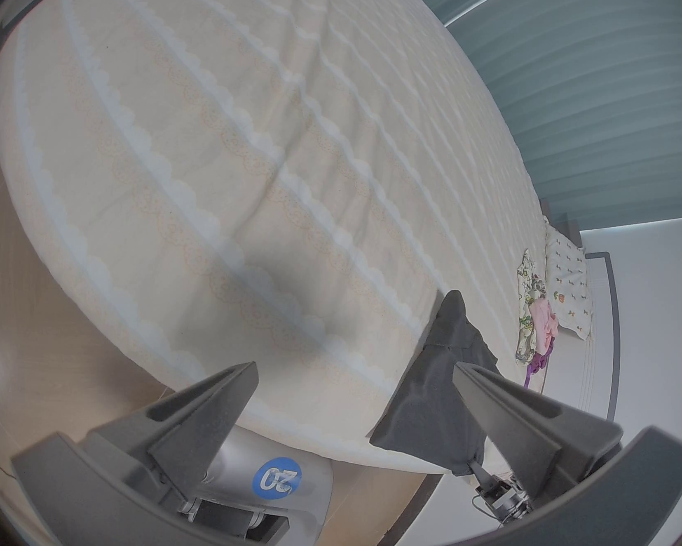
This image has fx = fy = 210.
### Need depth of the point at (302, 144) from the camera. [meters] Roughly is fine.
Maybe 0.17 m.

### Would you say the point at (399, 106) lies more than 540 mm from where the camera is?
No

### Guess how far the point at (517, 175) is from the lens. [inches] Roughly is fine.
Approximately 27 in.

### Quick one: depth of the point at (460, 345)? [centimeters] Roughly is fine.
Close to 24 cm.

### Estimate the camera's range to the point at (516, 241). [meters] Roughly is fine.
Maybe 0.53 m.

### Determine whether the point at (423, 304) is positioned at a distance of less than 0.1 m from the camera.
No

